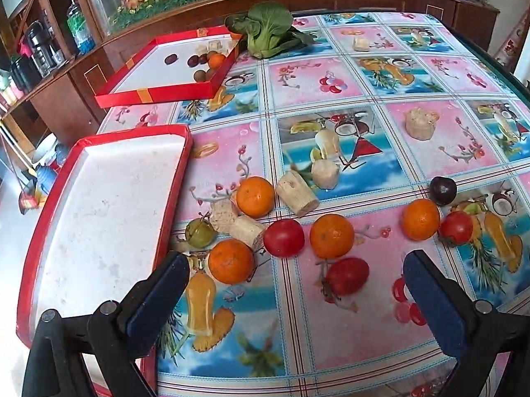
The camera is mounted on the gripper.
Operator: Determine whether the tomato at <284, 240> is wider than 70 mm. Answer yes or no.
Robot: No
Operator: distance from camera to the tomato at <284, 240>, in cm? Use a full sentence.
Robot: Relative to the camera, the tomato at <284, 240> sits at a depth of 19.1 cm.
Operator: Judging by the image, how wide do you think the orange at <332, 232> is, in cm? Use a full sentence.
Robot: The orange at <332, 232> is approximately 3.5 cm in width.
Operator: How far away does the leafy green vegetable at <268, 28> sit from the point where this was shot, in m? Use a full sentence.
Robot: The leafy green vegetable at <268, 28> has a depth from the camera of 0.384 m.
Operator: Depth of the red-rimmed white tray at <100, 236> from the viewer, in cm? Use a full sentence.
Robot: In this image, the depth of the red-rimmed white tray at <100, 236> is roughly 21.8 cm.
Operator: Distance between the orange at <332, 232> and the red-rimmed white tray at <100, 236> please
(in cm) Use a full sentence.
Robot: The actual distance between the orange at <332, 232> and the red-rimmed white tray at <100, 236> is close to 24.8 cm.
